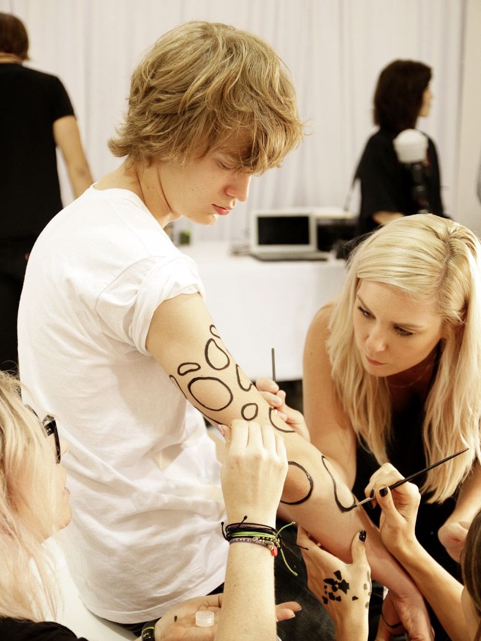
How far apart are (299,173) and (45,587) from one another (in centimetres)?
374

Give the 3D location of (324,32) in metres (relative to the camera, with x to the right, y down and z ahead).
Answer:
(0.57, -1.95, 3.99)

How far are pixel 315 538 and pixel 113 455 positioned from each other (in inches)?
15.5

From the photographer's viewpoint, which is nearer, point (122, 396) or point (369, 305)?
point (122, 396)

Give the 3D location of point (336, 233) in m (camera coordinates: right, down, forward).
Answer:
(0.50, -0.45, 3.05)

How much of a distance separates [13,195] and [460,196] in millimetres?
3001

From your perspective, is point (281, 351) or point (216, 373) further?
point (281, 351)

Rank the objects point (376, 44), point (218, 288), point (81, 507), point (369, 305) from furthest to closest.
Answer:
1. point (376, 44)
2. point (218, 288)
3. point (369, 305)
4. point (81, 507)

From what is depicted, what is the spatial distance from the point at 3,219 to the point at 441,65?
11.3ft

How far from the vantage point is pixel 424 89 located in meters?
2.63

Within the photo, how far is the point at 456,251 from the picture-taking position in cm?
116

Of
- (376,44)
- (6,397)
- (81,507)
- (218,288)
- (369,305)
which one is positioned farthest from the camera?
(376,44)

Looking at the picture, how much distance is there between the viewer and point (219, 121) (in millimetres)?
852

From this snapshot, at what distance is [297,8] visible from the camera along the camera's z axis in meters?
3.93

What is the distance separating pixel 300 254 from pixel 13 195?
4.56 feet

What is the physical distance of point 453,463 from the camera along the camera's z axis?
1.18 meters

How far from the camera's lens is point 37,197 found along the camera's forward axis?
2160 mm

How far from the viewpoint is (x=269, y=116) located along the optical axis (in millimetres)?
870

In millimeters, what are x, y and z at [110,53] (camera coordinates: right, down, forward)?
(-828, -1705, 3766)

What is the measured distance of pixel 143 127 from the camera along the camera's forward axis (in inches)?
35.4

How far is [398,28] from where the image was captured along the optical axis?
13.4 feet

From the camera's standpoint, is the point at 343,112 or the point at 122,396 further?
the point at 343,112

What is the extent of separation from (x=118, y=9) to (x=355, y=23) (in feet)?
5.20
